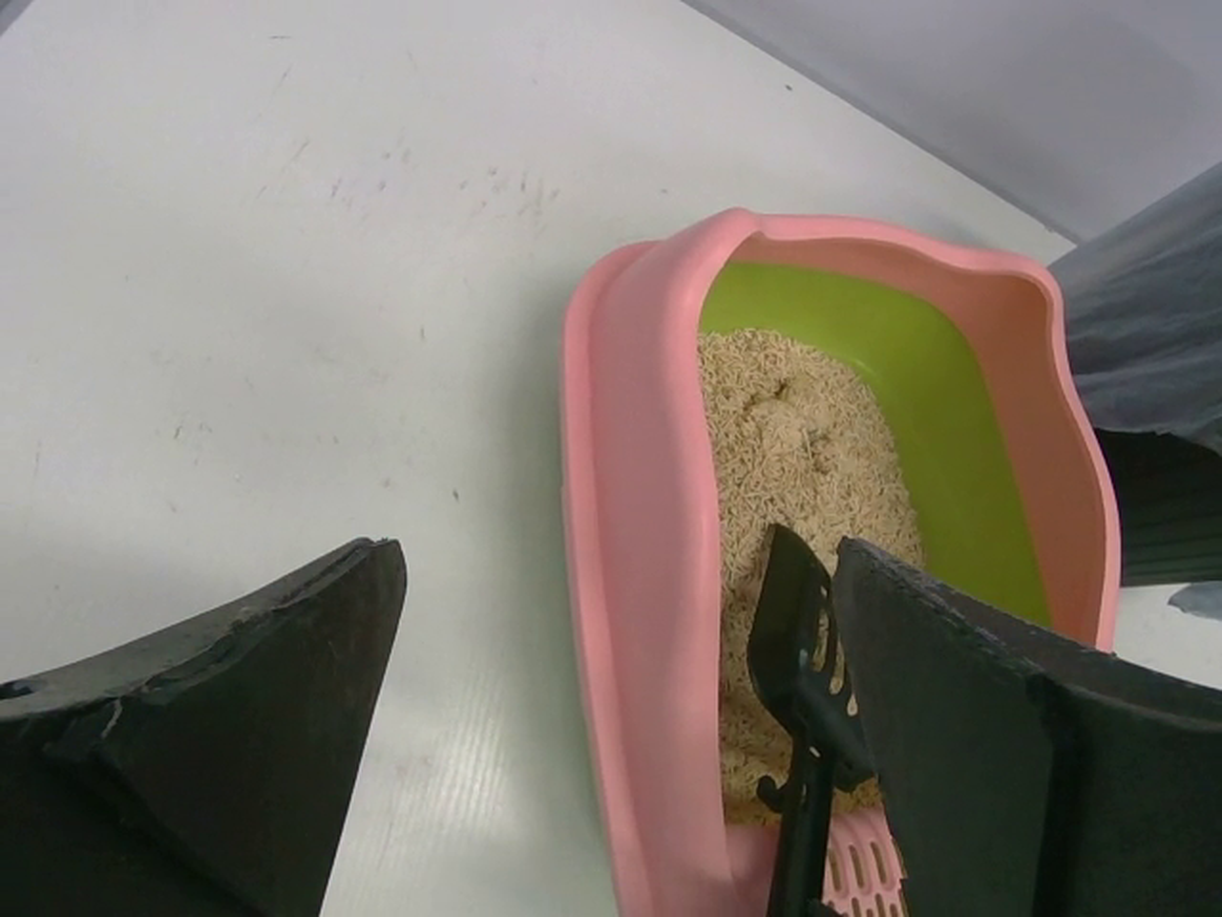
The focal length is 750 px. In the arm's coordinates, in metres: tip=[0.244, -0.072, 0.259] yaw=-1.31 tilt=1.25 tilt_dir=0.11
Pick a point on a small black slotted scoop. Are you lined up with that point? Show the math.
Small black slotted scoop: pixel (829, 755)
Going straight down, the gripper lands at: (411, 657)
Offset right in the picture ≈ 0.176 m
Offset up in the picture ≈ -0.042 m
Picture right, in the arm's axes = (cos(yaw), sin(yaw)) = (cos(-1.31), sin(-1.31)) = (0.258, -0.966)
Picture up, in the arm's axes = (-sin(yaw), cos(yaw)) = (0.966, 0.258)
Move = offset right × picture right + offset up × picture up = 0.176 × (0.258, -0.966) + (-0.042) × (0.966, 0.258) = (0.005, -0.181) m
Goal = tip + move = (0.244, -0.072) + (0.005, -0.181) = (0.249, -0.253) m
Length of the move = √(0.005² + (-0.181)²) = 0.181 m
Lined up (within 0.02 m)? 0.181 ≥ 0.02, so no
